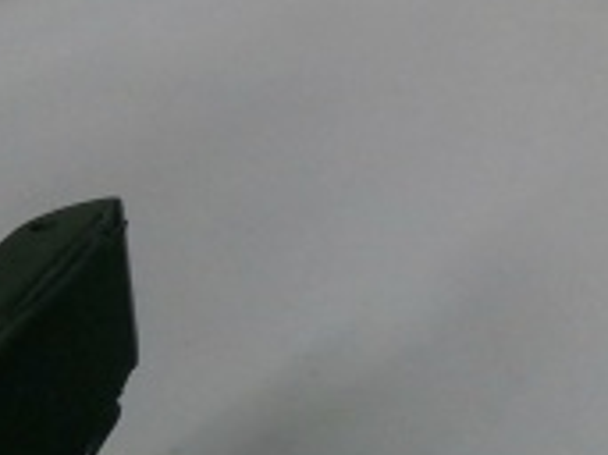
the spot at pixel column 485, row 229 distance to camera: 6.4 inches.
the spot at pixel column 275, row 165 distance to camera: 6.7 inches.
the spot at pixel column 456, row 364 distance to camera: 5.7 inches.
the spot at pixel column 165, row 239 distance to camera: 6.3 inches.
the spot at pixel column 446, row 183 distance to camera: 6.7 inches.
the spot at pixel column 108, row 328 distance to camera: 3.5 inches.
